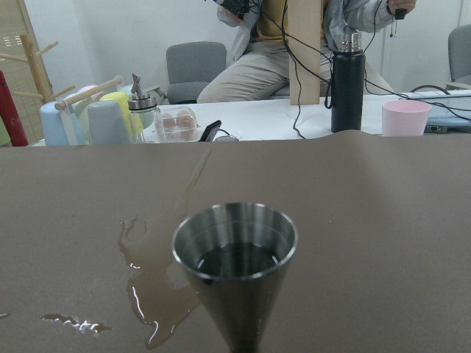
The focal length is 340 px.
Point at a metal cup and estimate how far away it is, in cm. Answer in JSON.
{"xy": [234, 249], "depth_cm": 14.8}
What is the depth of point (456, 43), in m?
1.70
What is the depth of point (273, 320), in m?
0.23
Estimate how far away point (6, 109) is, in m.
0.75
